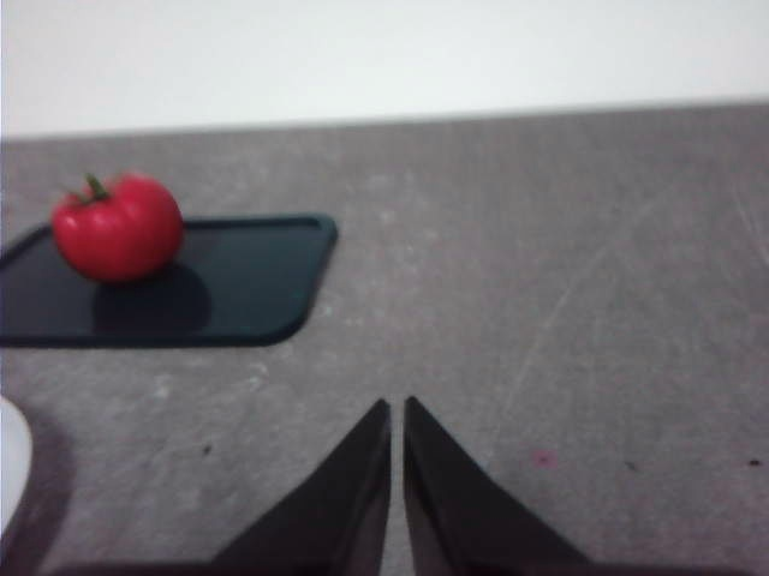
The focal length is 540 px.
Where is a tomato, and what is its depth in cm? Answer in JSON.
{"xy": [117, 227], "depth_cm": 35.0}
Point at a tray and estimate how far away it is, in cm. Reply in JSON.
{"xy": [240, 288], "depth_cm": 37.4}
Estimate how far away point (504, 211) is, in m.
0.454
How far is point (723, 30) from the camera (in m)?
0.615
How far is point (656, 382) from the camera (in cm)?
28.2
